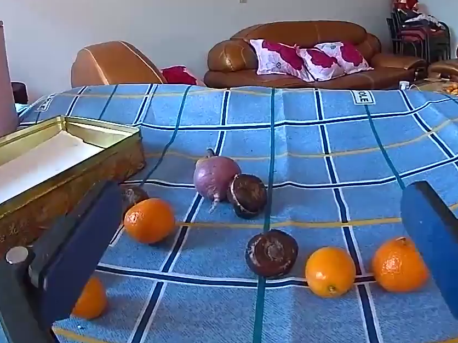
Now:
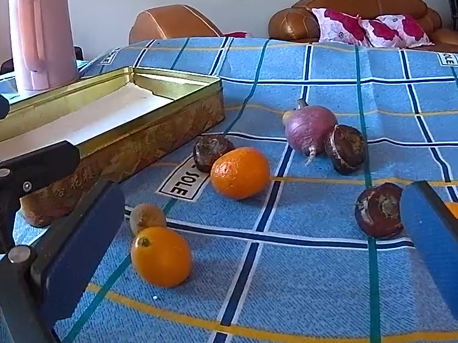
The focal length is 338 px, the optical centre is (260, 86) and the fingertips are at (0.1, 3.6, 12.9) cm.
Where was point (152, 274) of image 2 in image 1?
[76, 308]
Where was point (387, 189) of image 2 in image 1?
[272, 235]
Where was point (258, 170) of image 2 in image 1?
[164, 218]
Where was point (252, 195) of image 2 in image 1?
[160, 240]
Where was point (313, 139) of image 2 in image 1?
[216, 188]
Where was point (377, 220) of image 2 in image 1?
[263, 263]
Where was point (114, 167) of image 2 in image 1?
[45, 215]
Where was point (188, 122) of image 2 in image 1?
[110, 172]
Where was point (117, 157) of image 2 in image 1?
[48, 207]
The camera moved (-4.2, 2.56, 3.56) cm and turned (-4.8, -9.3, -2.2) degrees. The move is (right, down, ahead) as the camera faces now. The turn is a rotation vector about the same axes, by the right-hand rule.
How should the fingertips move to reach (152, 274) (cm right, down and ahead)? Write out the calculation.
Match in image 1: (76, 308)
Lens distortion: too large to triangulate
Estimated depth ~ 15.9 cm
Right of the camera ~ -6.0 cm
Down from the camera ~ 10.5 cm
Offset = (right, down, depth) - fingertips = (-6.0, 10.5, 15.9) - (0.1, 3.6, 12.9) = (-6.1, 6.9, 3.0) cm
Between the fingers? no
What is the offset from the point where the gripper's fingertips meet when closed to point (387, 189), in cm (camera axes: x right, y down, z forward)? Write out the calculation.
Match in image 1: (272, 235)
Lens distortion: too large to triangulate
Estimated depth ~ 21.2 cm
Right of the camera ~ 8.6 cm
Down from the camera ~ 7.1 cm
Offset = (right, down, depth) - fingertips = (8.6, 7.1, 21.2) - (0.1, 3.6, 12.9) = (8.5, 3.5, 8.3) cm
Between the fingers? no
